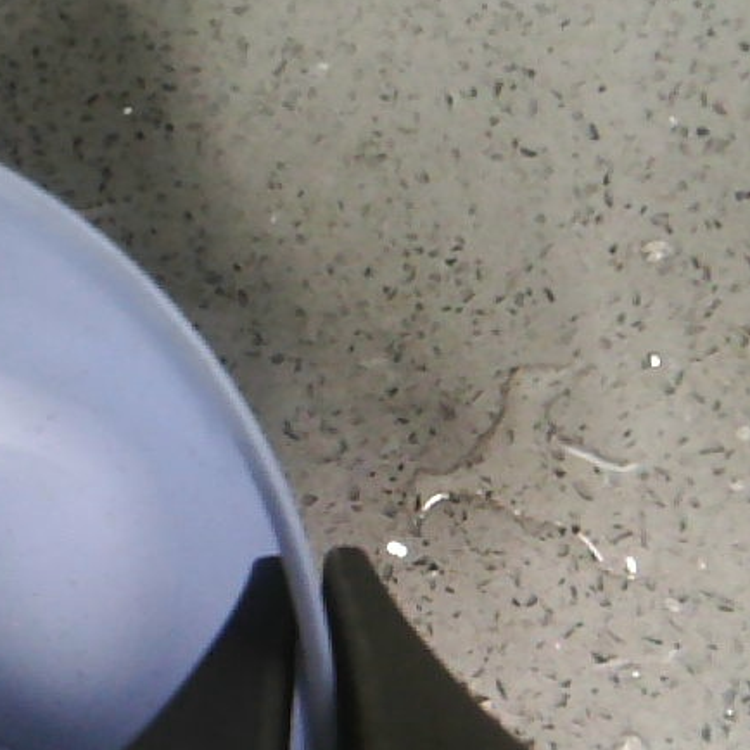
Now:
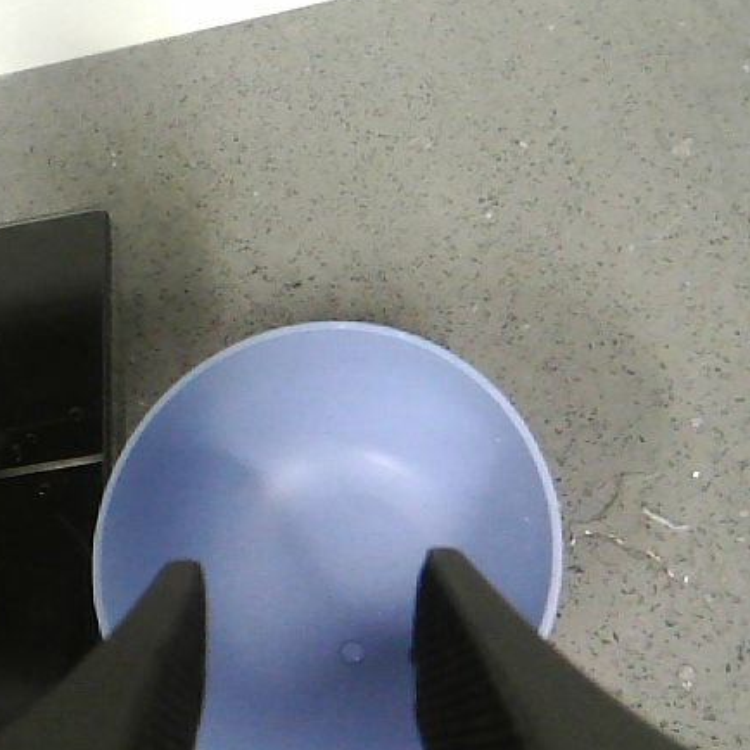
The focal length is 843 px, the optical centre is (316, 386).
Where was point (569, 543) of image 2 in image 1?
[414, 515]
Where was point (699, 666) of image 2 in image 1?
[652, 734]
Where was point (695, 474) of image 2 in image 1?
[654, 360]
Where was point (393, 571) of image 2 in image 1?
[81, 612]
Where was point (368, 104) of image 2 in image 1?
out of view
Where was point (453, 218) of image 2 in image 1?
out of view
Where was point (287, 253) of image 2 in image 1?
out of view
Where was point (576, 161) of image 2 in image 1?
out of view
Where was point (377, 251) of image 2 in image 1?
out of view
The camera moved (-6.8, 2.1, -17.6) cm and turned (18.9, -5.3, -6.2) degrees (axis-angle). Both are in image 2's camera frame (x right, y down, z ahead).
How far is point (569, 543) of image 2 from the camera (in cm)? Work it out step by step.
Match in image 1: (414, 515)
Lens distortion: small
With the camera's turn undone = (414, 515) rotated by (-18.9, 5.3, 6.2) degrees = (478, 848)
Disparity in y = 848 - 543 = 305 px
Pixels from centre = 848 - 386 = 462 px
Depth = (focal length * move down - pixels from centre * move ahead) / disparity = (843 * 2.1 - 462 * (-17.6)) / 305 = (1770.3 - (-8131.2)) / 305 = 9901.5 / 305 = 32.5 cm
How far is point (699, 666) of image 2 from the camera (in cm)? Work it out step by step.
Match in image 1: (652, 734)
Lens distortion: small
With the camera's turn undone = (652, 734) rotated by (-18.9, 5.3, 6.2) degrees = (775, 1212)
Disparity in y = 1212 - 666 = 546 px
Pixels from centre = 1212 - 386 = 826 px
Depth = (focal length * move down - pixels from centre * move ahead) / disparity = (843 * 2.1 - 826 * (-17.6)) / 546 = (1770.3 - (-14537.6)) / 546 = 16307.9 / 546 = 29.9 cm
